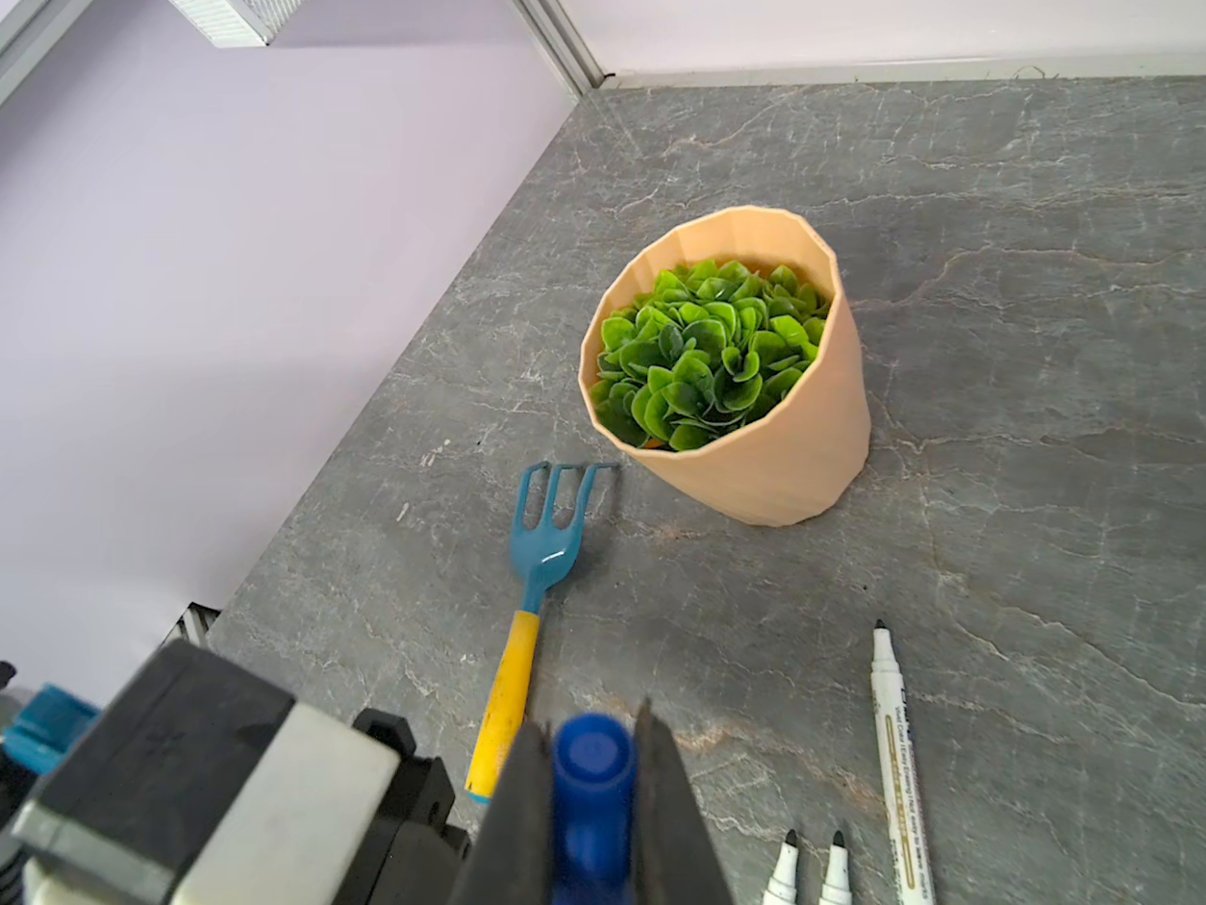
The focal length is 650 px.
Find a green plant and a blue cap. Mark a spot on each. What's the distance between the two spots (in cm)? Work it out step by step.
Green plant: at (707, 350), depth ~ 31.3 cm
Blue cap: at (591, 755), depth ~ 8.2 cm
Offset across the image ~ 8.4 cm
Depth offset = 31.3 - 8.2 = 23.1 cm
Total distance = sqrt(offset across the image**2 + depth offset**2) = sqrt(8.4**2 + 23.1**2) = 24.6 cm
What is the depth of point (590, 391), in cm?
33.4
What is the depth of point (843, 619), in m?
0.329
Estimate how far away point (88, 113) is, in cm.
53.0
